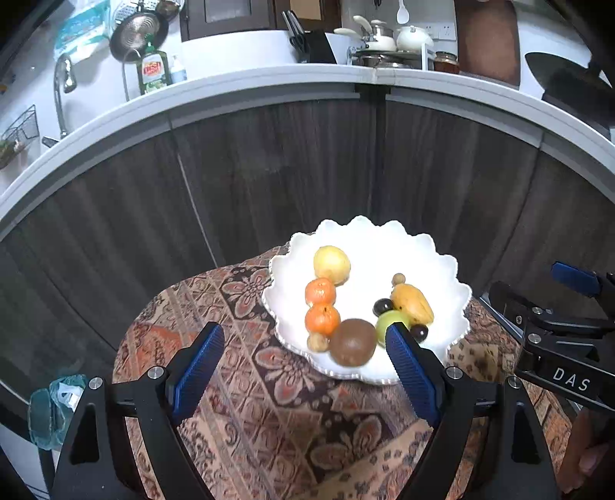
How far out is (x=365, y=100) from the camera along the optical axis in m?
0.443

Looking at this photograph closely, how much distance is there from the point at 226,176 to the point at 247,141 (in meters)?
0.078

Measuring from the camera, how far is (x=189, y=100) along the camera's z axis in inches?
11.01

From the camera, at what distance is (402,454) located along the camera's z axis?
185 millimetres

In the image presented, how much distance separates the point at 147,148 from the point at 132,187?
76mm

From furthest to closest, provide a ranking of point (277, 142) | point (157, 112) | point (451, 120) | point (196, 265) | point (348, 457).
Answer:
point (196, 265)
point (277, 142)
point (451, 120)
point (157, 112)
point (348, 457)

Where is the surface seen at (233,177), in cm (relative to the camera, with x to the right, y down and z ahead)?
(-13.8, -16.3, 42.1)

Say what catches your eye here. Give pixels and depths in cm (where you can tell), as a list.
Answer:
- white counter [268, 80]: 31.8 cm
- patterned cloth [268, 403]: 25.1 cm
- yellow mango [411, 303]: 29.7 cm
- white scalloped plate [441, 269]: 32.3 cm
- bag [53, 407]
- brown kiwi [353, 342]: 25.0 cm

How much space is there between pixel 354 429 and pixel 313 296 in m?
0.187

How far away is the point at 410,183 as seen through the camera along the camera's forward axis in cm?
47.8

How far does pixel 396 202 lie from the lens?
1.795ft

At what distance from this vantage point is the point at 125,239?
36.8 cm

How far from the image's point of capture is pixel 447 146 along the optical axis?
34.6cm

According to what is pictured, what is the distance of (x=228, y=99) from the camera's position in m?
0.324

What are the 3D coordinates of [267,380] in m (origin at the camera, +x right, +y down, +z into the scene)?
(-0.048, 0.153, 0.273)

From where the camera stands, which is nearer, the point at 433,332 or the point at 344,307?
the point at 433,332

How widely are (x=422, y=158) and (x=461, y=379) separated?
477mm

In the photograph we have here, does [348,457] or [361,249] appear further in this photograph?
[361,249]
